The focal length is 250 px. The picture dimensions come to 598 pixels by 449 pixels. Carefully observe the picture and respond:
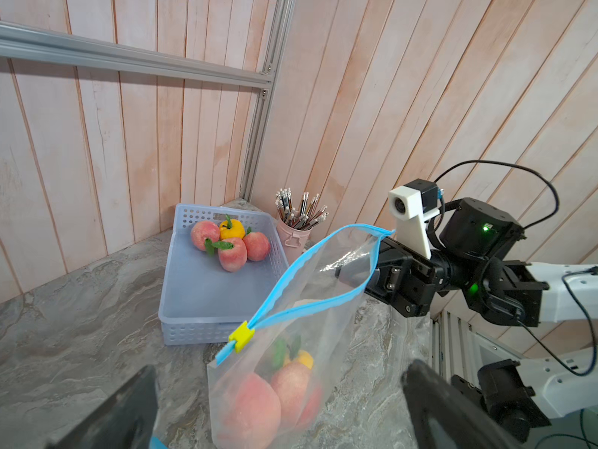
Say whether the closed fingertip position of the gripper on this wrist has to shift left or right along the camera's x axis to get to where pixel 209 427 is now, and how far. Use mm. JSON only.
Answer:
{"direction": "left", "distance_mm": 124}

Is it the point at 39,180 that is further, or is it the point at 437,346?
the point at 437,346

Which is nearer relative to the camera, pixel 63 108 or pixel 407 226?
pixel 407 226

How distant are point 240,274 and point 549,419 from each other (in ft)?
1.920

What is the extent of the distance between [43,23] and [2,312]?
41.0 centimetres

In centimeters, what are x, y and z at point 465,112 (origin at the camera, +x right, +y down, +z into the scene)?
(37.1, -23.4, 59.6)

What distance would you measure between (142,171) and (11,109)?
215 mm

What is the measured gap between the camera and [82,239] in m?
0.454

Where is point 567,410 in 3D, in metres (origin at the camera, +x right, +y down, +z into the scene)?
(0.397, 0.257, 0.394)

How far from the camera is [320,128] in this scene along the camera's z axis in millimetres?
727

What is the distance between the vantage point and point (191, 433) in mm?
338

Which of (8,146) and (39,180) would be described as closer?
(8,146)

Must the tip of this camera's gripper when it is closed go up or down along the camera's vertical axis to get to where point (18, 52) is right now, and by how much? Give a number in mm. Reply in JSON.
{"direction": "up", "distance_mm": 241}

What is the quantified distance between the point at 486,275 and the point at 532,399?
0.239 metres

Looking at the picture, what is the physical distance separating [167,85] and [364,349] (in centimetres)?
65.0

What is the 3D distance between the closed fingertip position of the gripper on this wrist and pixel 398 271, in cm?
24.6

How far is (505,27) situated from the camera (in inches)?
20.91

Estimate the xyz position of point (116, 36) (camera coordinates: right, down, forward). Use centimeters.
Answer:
(-28.9, -27.9, 38.5)

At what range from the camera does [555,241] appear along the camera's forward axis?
601mm

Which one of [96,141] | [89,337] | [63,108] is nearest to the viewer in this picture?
[63,108]

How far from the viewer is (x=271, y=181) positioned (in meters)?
0.840

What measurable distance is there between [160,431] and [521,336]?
839 millimetres

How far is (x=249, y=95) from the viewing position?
70.7cm

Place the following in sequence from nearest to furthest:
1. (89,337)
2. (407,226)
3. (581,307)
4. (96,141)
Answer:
1. (407,226)
2. (581,307)
3. (89,337)
4. (96,141)

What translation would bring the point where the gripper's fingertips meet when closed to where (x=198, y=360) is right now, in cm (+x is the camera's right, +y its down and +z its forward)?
(-16.7, 16.6, 32.3)

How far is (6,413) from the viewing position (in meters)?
0.290

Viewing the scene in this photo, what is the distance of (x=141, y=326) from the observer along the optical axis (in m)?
0.428
